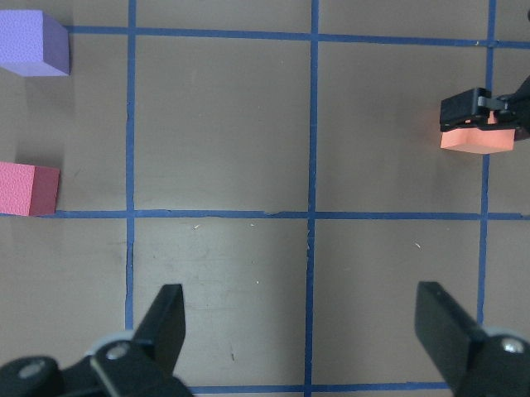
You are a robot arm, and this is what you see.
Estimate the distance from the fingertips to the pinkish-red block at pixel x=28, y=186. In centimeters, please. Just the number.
41.2
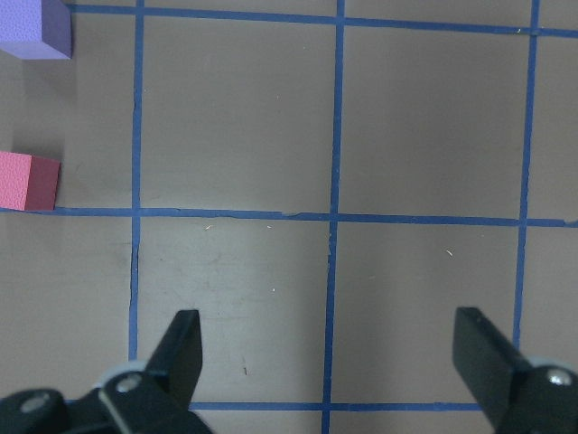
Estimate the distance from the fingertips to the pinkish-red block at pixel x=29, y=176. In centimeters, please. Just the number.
41.9
